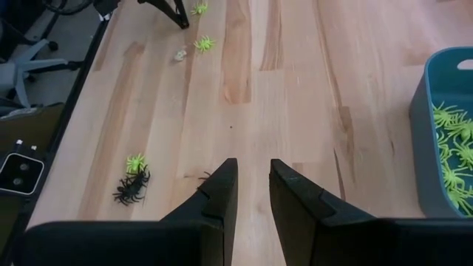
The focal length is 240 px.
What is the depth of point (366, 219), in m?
0.058
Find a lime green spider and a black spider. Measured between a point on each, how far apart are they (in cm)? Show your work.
Lime green spider: pixel (194, 12), depth ≈ 40.6 cm
Black spider: pixel (135, 180), depth ≈ 27.9 cm
Difference across the image ≈ 26.4 cm
Depth difference = 40.6 − 27.9 = 12.7 cm
Straight-line distance = √(difference across the image² + depth difference²) = √(26.4² + 12.7²) = 29.3 cm
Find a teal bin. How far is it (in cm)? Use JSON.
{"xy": [446, 85], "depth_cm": 23.4}
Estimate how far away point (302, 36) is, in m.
0.328
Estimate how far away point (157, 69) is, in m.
0.362
